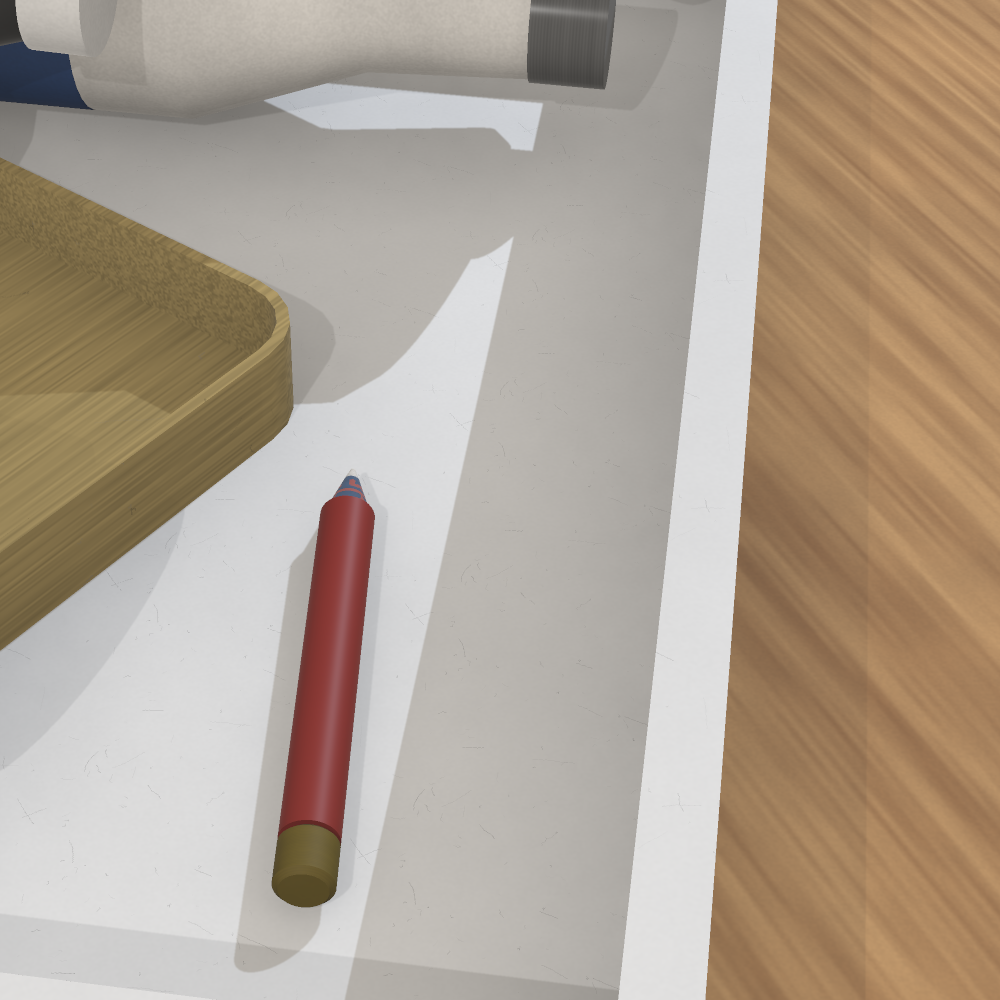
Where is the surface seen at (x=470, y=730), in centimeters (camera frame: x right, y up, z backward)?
(-0.5, -3.9, -37.0)

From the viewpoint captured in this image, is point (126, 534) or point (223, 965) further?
point (126, 534)

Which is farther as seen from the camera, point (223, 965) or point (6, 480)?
point (6, 480)

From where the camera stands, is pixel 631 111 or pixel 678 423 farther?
pixel 631 111

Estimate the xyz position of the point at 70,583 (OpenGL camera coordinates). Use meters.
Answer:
(-0.076, -0.015, -0.390)

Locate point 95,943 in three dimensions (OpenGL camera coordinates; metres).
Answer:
(-0.062, -0.068, -0.335)

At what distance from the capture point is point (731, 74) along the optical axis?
39.4 cm

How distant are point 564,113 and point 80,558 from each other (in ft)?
0.614

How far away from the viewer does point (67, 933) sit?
0.337m

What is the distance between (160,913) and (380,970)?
36mm

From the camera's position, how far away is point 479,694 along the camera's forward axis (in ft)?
1.236

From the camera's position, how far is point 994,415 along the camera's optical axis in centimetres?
44.3

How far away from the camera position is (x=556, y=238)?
0.480 meters

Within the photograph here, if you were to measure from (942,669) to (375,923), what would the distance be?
11.4cm

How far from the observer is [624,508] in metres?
0.414

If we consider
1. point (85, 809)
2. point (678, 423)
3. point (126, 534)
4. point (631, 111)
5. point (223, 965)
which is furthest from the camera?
point (631, 111)

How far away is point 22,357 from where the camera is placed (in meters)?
0.438

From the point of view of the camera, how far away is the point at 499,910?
1.123ft

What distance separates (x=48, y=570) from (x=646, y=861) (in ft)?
0.526

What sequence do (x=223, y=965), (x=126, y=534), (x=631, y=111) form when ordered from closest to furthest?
(x=223, y=965)
(x=126, y=534)
(x=631, y=111)

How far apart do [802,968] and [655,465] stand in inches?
4.59

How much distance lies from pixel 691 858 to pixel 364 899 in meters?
0.097

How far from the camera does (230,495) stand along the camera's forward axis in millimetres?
414
